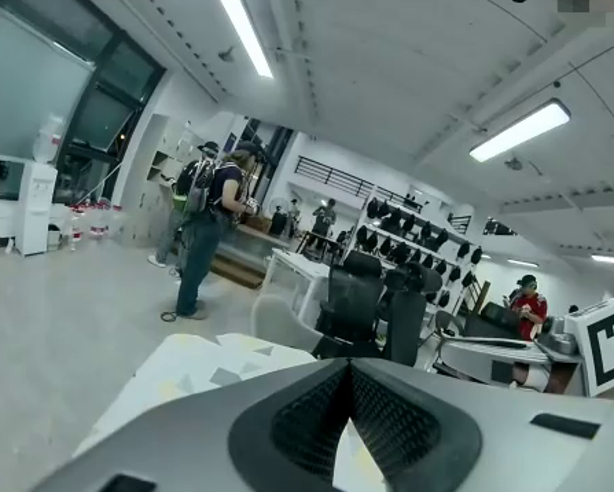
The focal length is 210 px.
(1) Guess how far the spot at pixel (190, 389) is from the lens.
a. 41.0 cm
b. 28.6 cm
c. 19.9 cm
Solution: a. 41.0 cm
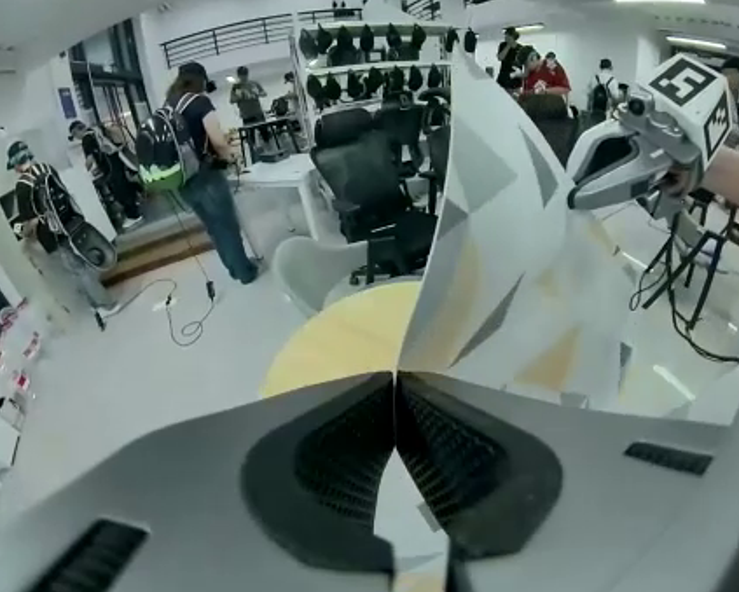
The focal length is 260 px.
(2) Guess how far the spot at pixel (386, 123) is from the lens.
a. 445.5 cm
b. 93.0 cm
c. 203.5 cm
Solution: c. 203.5 cm
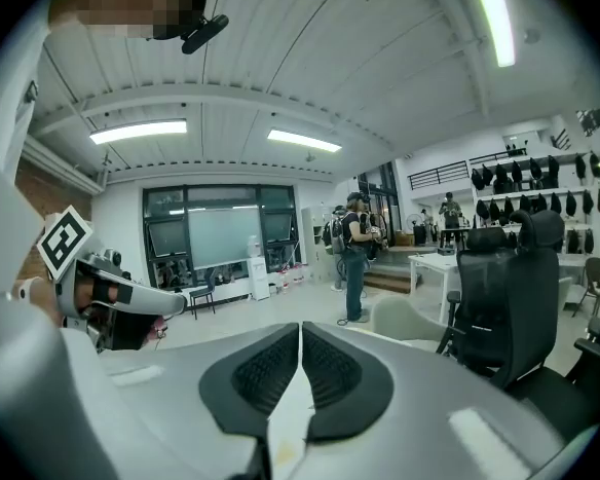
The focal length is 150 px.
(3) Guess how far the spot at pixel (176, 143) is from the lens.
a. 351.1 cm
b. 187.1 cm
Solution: b. 187.1 cm
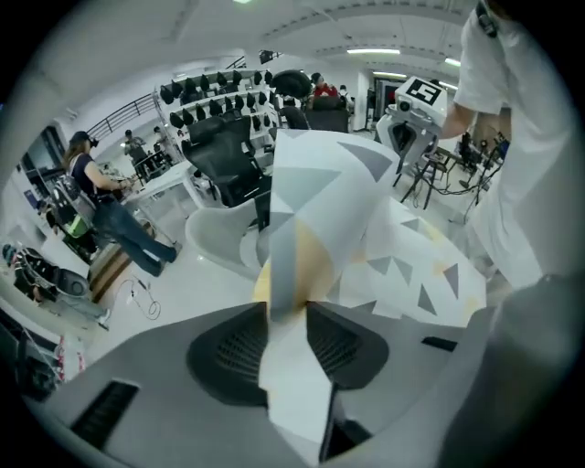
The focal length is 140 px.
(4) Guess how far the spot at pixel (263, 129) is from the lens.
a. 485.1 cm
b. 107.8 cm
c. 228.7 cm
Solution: c. 228.7 cm
